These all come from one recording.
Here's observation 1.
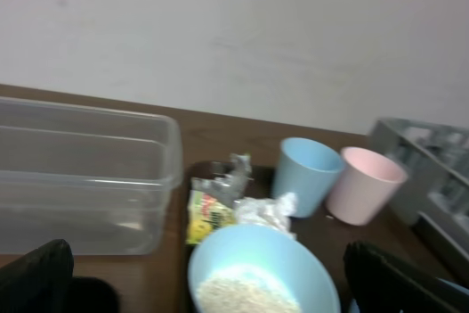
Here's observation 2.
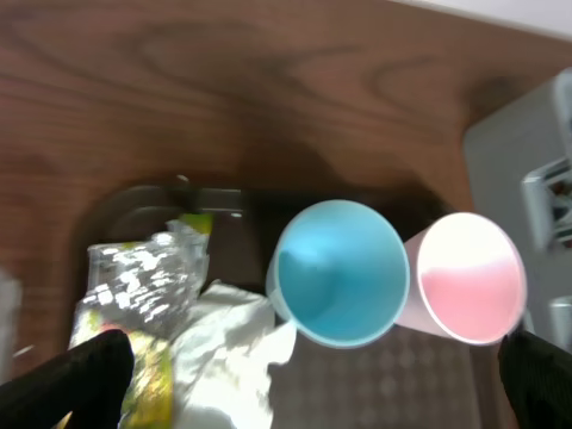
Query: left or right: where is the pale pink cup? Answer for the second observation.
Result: right
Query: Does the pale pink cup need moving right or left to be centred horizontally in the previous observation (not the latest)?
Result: left
